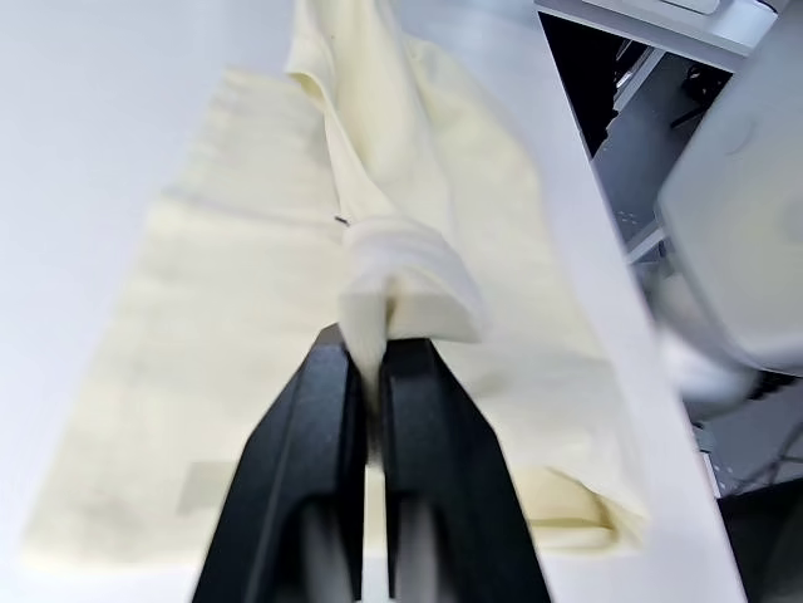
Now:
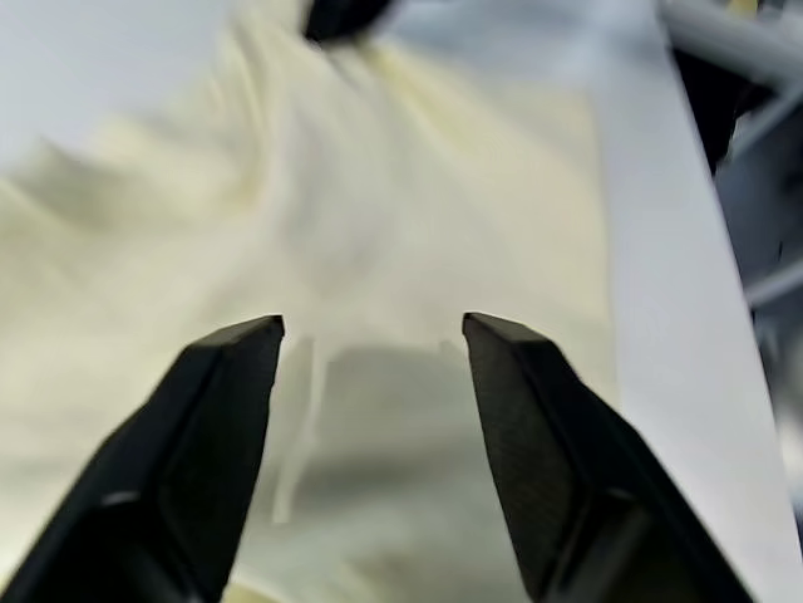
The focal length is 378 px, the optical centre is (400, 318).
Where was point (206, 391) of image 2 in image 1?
on the gripper
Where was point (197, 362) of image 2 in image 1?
on the gripper
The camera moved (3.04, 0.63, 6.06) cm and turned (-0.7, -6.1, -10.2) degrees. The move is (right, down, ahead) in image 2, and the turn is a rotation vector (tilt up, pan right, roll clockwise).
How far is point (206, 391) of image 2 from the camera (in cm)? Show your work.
Same point in image 1: it moves with the camera, so can't triangulate
Depth by eye: about 6.2 cm
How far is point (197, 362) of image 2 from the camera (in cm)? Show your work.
Same point in image 1: it moves with the camera, so can't triangulate
Depth by eye: about 6.7 cm
